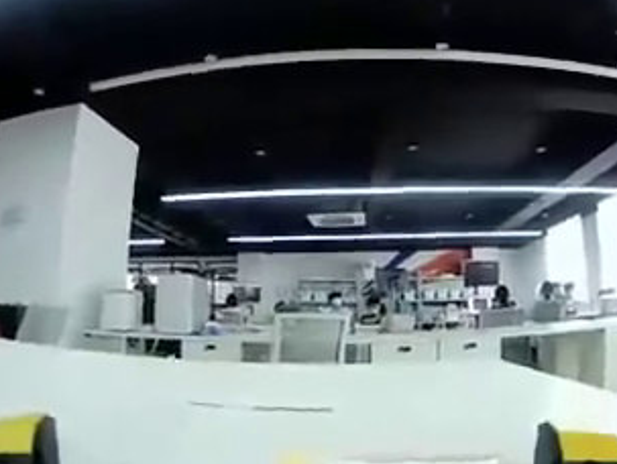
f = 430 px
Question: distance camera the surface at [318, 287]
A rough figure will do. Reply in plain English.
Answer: 5.3 m.

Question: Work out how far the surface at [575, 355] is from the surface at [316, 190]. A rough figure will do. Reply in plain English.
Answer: I get 3.5 m.

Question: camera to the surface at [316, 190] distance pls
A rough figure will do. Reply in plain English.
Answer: Roughly 5.2 m from the viewpoint.

